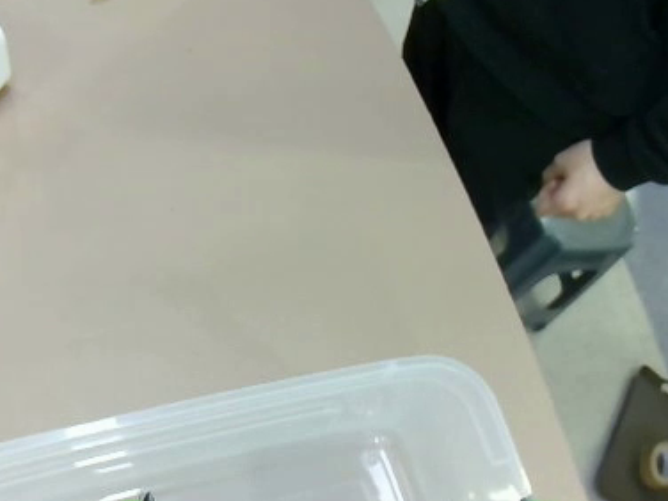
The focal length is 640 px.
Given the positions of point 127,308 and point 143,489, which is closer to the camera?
point 143,489

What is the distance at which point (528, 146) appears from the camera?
666 mm

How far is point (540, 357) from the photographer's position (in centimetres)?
149.5

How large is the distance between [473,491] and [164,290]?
0.741 ft

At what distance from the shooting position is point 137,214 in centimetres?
42.1

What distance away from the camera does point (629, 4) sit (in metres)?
0.497

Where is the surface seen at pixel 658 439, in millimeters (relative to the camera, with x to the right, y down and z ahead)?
(847, 465, 1472)

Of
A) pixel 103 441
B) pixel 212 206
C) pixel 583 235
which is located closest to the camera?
pixel 103 441

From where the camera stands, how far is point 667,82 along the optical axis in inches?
21.05

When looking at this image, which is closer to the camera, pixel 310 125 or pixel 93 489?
pixel 93 489

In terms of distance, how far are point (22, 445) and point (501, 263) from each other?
104.0cm

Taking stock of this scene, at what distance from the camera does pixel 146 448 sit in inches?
11.25

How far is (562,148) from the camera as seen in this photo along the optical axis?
65.7 cm

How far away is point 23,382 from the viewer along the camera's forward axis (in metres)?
0.352

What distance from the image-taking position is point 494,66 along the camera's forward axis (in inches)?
24.08

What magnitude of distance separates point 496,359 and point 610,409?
124.8 cm

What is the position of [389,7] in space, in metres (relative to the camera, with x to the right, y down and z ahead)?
(0.177, -0.753, 1.900)

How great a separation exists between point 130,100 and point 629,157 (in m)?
0.466

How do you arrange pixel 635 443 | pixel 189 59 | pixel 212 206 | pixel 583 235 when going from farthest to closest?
pixel 635 443 > pixel 583 235 > pixel 189 59 > pixel 212 206

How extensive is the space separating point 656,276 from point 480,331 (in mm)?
1571

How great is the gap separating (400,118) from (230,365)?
24.9 cm

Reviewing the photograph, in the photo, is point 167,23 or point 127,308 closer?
point 127,308

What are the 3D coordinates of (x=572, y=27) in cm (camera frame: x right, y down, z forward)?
(21.6, -20.6, 53.7)
